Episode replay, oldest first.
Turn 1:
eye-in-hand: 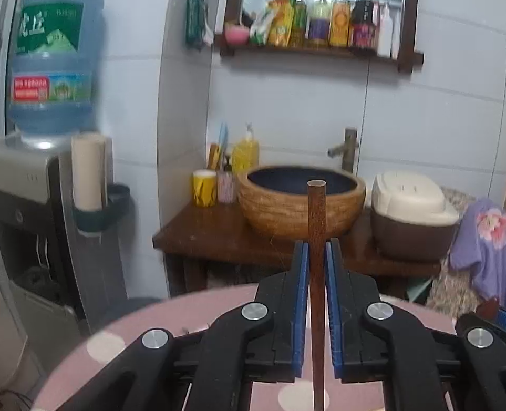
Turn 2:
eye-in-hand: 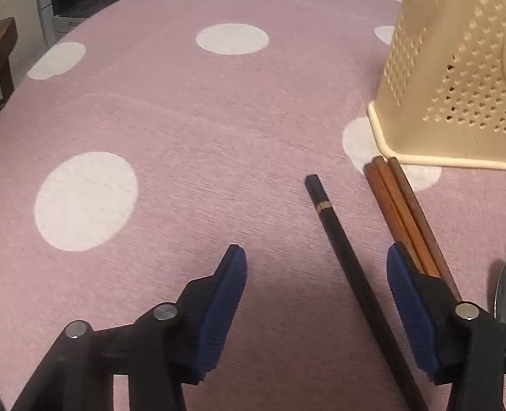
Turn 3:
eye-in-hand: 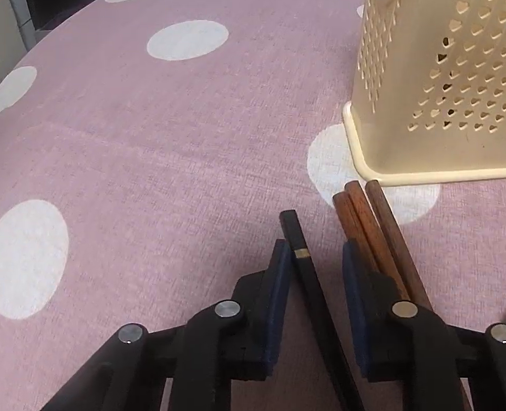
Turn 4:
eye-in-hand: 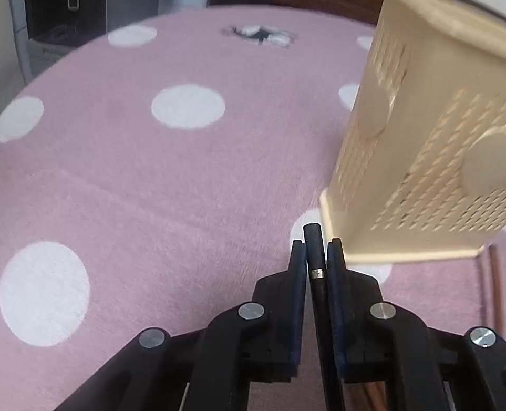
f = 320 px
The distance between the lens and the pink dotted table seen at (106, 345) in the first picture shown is 18.5 in.
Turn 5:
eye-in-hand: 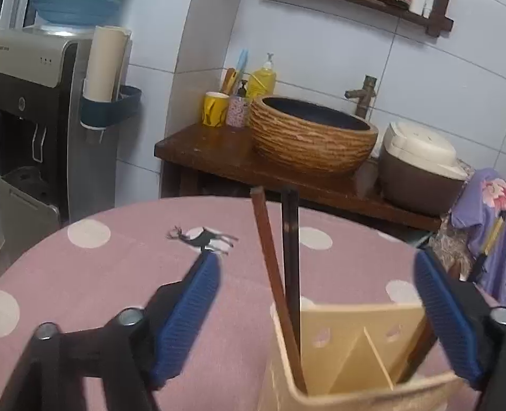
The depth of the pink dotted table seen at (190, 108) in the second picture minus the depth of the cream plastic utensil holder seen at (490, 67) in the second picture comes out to 3.6 in.
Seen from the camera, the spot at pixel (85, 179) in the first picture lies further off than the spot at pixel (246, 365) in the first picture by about 24.2 in.
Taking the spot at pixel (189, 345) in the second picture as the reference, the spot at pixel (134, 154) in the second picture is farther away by 4.5 in.
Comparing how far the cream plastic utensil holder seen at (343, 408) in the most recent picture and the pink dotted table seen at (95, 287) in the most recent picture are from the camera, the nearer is the cream plastic utensil holder.
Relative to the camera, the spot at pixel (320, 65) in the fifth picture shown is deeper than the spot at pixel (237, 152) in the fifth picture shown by 6.8 in.
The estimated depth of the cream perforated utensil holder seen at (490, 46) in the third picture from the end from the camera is 3.1 in.
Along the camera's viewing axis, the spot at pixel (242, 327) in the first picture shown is 3.1 in out.
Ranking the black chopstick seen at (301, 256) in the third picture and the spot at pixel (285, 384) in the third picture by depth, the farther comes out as the black chopstick seen at (301, 256) in the third picture.
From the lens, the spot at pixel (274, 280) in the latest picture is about 7.1 in away.
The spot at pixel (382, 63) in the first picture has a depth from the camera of 38.8 in.
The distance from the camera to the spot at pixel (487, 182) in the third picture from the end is 5.7 in.
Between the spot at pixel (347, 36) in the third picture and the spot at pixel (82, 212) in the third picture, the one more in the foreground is the spot at pixel (82, 212) in the third picture.
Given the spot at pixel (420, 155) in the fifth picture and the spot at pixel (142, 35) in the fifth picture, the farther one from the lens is the spot at pixel (142, 35) in the fifth picture.
